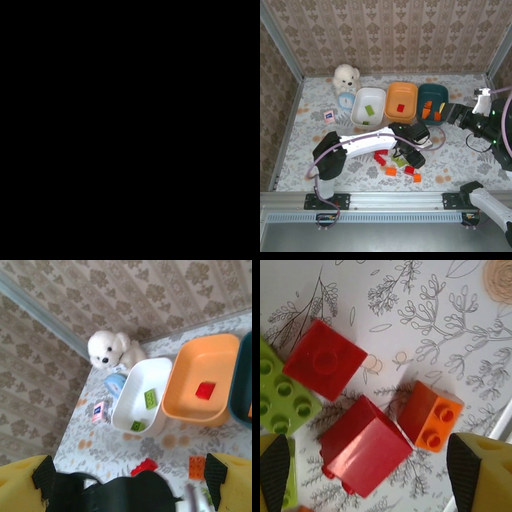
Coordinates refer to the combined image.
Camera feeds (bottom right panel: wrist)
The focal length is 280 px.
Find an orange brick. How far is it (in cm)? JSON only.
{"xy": [432, 414], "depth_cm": 15.4}
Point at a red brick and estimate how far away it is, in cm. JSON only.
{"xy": [367, 448], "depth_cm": 14.5}
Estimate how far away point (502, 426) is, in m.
0.20
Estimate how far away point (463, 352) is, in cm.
18.2
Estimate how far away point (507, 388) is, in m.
0.20
